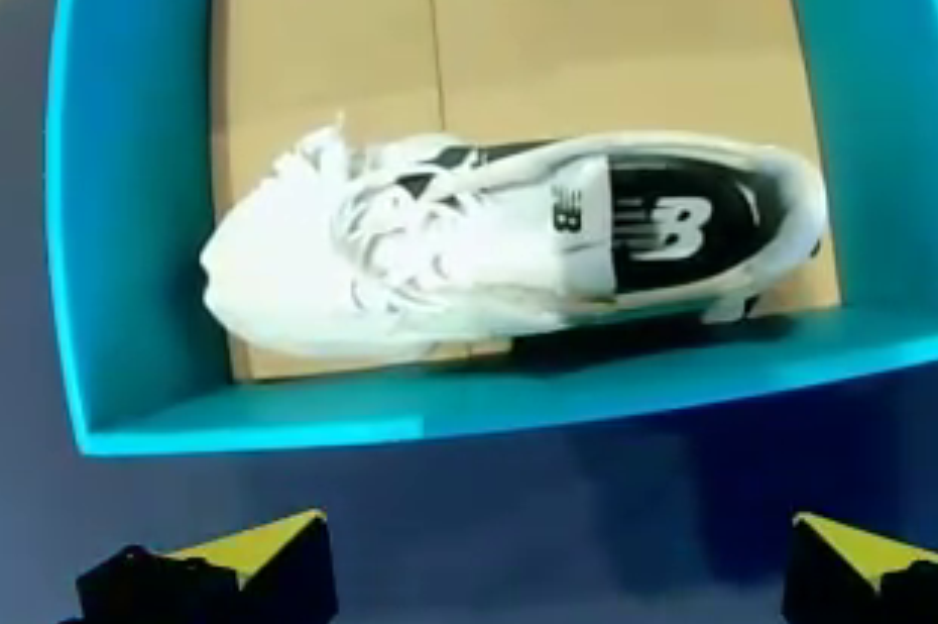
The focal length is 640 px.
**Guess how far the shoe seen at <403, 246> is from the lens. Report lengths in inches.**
9.9

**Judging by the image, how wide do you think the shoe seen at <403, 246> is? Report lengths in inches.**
2.9

